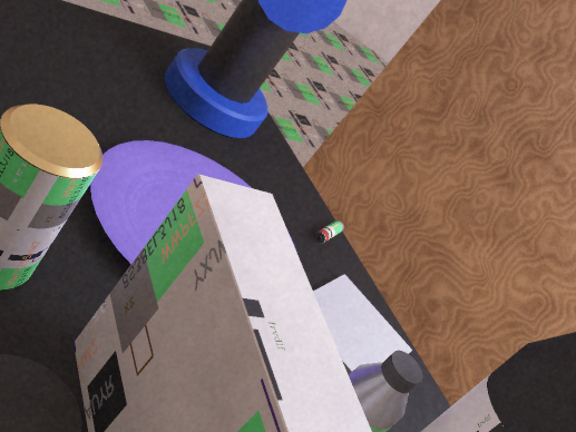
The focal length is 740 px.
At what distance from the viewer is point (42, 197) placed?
0.476 meters

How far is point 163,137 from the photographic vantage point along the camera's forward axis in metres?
0.791

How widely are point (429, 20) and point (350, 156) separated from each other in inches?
10.42

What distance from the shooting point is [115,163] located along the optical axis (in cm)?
68.9

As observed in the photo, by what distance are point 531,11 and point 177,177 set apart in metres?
0.615

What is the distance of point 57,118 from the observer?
49.9 cm

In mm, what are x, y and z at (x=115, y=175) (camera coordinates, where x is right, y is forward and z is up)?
(-154, 679, 37)

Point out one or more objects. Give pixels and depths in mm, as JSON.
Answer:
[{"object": "bottle", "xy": [545, 396], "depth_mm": 480}, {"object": "tile", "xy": [357, 325], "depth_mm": 743}, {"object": "can", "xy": [18, 197], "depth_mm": 475}, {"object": "battery", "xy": [329, 232], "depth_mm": 826}]

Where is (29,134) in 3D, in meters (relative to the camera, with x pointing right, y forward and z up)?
(-0.159, 0.472, 0.051)

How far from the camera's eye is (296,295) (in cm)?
42.1

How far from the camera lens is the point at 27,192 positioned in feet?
1.548

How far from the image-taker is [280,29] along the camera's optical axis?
0.808 metres

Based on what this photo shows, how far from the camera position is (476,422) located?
1.693 ft
